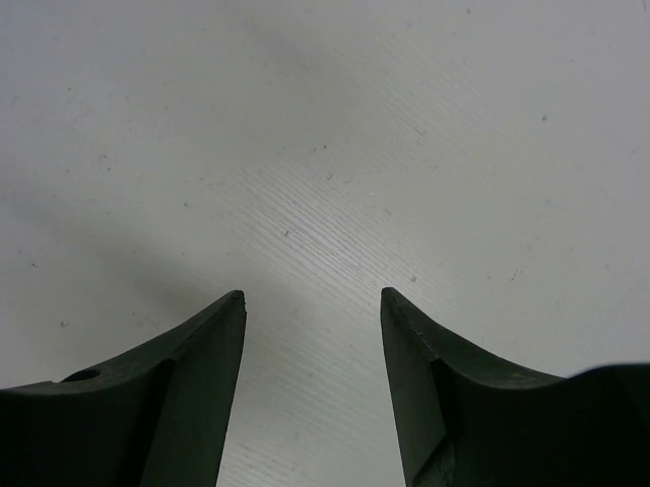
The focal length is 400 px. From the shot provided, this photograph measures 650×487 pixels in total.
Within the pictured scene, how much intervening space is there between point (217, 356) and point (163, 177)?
150mm

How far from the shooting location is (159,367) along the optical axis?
0.257 feet

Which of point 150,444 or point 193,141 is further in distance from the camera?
point 193,141

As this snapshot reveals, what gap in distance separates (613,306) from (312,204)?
0.238 meters

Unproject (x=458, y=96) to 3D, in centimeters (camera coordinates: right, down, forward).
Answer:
(8.9, -10.2, 27.1)

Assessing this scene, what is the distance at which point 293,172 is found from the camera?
0.801ft

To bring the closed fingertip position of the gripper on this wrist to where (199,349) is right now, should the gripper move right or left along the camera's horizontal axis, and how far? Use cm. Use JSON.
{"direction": "left", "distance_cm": 2.5}

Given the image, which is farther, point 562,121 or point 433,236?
point 562,121

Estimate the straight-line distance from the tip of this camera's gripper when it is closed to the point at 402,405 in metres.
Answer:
0.055

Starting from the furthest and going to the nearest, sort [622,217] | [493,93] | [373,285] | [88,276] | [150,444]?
[622,217]
[493,93]
[373,285]
[88,276]
[150,444]

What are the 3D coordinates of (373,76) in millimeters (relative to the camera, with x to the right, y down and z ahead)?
(30, -110, 258)

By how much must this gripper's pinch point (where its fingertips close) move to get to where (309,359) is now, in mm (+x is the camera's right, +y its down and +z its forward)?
(-6, 49, 93)

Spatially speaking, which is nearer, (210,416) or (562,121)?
(210,416)

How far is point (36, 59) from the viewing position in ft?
0.705

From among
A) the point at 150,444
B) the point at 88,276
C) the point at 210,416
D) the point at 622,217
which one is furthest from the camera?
the point at 622,217

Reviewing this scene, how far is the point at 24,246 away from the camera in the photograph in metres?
0.211

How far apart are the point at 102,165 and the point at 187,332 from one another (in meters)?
0.163

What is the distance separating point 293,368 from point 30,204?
0.558ft

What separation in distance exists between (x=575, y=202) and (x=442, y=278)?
0.397 feet

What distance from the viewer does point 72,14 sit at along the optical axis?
8.64 inches

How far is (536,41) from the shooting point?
0.288m

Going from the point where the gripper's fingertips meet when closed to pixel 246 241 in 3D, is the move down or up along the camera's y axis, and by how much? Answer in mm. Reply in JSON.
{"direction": "up", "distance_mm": 22}

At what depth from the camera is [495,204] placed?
10.82 inches

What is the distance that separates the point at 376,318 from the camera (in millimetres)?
253

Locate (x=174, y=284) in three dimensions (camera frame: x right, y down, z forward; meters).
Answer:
(-0.087, 0.022, 0.227)

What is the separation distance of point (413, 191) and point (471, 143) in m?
0.055

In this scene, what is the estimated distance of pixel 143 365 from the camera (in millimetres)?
80
